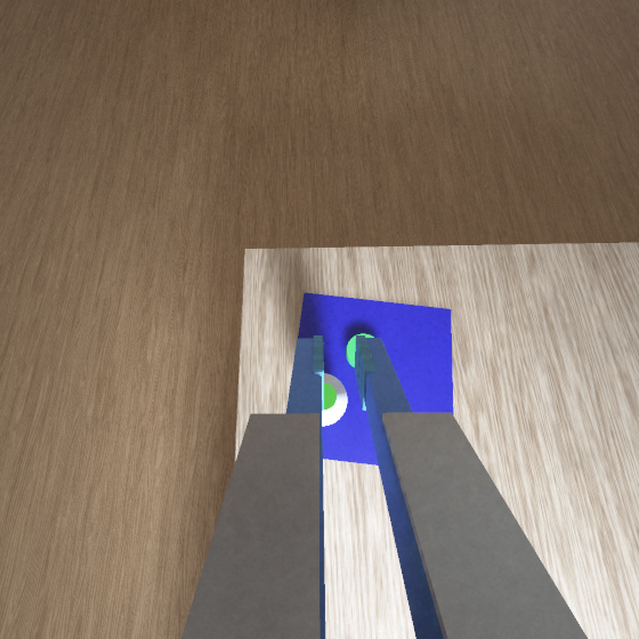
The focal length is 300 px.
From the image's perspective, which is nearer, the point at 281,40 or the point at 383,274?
the point at 383,274

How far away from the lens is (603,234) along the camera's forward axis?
5.538ft

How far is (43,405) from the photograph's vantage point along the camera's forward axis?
1.34 metres

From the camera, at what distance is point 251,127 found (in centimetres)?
186.5

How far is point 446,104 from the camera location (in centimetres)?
196.5

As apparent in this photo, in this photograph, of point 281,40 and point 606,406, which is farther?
point 281,40

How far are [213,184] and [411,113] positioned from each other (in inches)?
53.01

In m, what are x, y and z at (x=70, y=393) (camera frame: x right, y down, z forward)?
(-1.140, 0.336, 1.360)

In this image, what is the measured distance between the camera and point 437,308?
0.59 meters

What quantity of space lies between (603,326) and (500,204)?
1.42 metres

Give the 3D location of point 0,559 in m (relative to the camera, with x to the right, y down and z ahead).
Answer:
(-1.250, 0.941, 1.166)

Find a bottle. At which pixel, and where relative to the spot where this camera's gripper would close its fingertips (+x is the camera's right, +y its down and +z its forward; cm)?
(331,397), offset (0.3, 7.1, 17.9)

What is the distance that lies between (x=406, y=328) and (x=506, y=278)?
242mm

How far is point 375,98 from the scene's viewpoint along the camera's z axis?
6.449ft

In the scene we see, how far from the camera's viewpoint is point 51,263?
1553mm

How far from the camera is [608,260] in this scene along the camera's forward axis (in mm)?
632

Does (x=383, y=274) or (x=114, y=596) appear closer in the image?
(x=383, y=274)

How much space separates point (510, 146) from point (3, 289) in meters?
2.97
